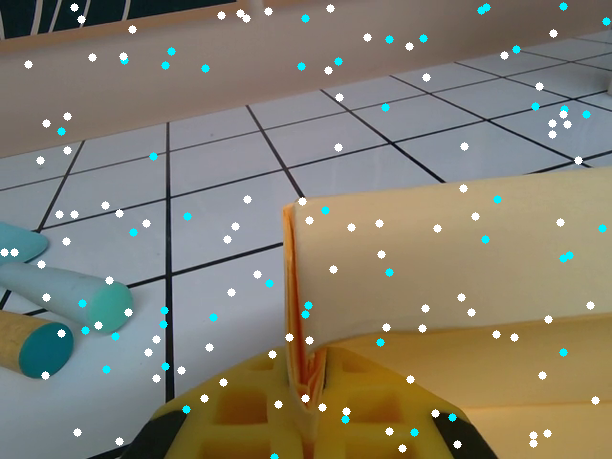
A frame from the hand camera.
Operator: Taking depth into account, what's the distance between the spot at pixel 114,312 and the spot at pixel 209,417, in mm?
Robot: 148 millimetres
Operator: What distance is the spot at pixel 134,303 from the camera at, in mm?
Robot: 212 millimetres
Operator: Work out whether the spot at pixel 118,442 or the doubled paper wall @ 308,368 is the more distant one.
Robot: the spot at pixel 118,442
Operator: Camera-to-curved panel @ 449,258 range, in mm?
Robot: 66 millimetres
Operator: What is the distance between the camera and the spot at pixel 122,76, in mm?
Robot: 456 millimetres
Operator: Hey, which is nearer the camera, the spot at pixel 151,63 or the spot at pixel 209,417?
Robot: the spot at pixel 209,417
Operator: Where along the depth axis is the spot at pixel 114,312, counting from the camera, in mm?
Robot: 187 millimetres
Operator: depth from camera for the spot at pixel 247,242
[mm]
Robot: 246 millimetres
